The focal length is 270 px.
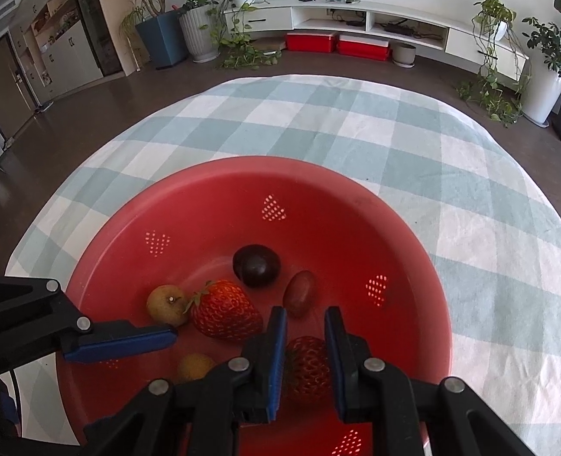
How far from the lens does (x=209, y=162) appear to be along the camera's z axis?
0.16m

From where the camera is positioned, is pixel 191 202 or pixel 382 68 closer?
pixel 191 202

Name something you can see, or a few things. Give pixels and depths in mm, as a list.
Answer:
- dark cherry (257, 265): 150 mm
- brown longan (167, 304): 140 mm
- strawberry (225, 311): 131 mm
- brownish grape tomato (299, 294): 146 mm
- red colander bowl (260, 164): 155 mm
- checked tablecloth (390, 129): 249 mm

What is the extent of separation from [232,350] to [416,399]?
110 millimetres

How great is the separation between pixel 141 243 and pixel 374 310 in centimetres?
14.3

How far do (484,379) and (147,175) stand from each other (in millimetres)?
336

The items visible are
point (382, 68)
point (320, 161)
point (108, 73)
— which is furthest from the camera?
point (108, 73)

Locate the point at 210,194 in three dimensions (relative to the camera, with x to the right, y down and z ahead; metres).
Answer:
(-0.043, -0.021, 0.160)

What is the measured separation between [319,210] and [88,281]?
141 mm

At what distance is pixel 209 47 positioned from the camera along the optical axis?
1.72 metres

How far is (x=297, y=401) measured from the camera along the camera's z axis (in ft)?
0.34

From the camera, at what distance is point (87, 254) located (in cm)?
12.9

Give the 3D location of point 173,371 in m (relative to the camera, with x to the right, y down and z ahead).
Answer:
(-0.069, 0.087, 0.138)

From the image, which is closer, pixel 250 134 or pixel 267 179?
pixel 267 179

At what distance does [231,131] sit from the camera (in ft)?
0.90

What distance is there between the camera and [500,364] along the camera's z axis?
11.0 centimetres

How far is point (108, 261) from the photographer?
0.445 ft

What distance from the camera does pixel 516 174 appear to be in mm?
199
